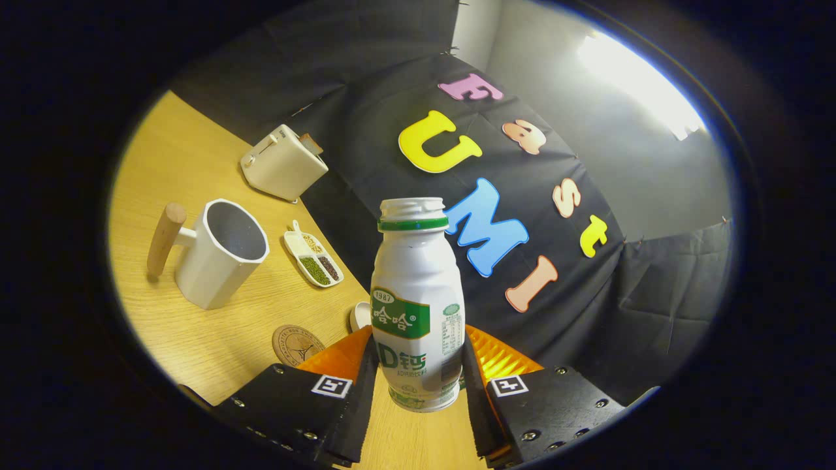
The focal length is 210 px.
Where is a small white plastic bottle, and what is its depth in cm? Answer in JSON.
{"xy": [417, 301], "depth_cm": 9.3}
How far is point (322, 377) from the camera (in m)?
0.06
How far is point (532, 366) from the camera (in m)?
0.08
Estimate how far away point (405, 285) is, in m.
0.10
